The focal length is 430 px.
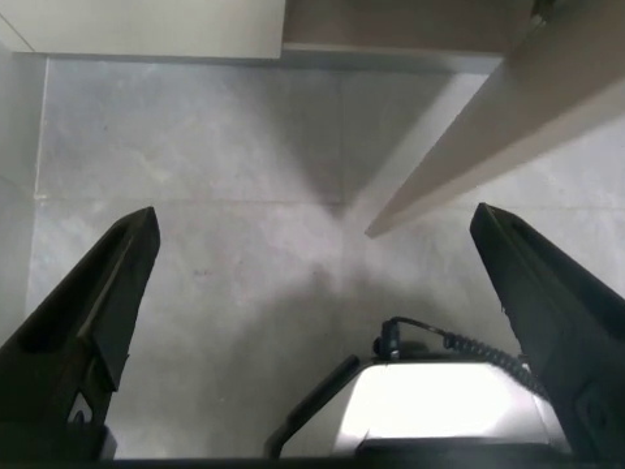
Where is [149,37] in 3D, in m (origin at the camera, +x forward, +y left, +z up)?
(0.641, 0.253, 0.305)

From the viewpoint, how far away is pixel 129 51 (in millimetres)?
672

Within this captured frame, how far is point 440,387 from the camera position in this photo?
1.724ft

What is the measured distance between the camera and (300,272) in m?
0.781

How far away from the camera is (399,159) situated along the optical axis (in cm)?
83.8

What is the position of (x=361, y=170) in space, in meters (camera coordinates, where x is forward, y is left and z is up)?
(0.826, -0.091, 0.124)

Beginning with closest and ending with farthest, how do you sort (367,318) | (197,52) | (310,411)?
(310,411)
(197,52)
(367,318)

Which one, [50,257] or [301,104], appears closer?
[50,257]

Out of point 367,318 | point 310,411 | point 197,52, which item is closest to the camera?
point 310,411

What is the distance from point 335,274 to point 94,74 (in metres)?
0.589

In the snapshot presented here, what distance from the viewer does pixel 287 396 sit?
2.435ft

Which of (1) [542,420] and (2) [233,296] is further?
(2) [233,296]

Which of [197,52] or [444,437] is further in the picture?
[197,52]

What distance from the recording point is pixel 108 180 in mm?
757

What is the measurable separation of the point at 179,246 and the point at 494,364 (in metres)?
0.536

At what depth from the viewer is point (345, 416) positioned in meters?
0.510

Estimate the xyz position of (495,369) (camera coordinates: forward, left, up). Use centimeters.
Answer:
(53.4, -22.4, -16.6)

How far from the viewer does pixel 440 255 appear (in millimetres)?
819

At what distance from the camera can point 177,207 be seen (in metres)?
0.769

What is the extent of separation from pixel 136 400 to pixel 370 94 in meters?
0.716

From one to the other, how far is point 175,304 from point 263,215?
0.742 feet

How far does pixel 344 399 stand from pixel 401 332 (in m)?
0.128

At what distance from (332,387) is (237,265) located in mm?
322
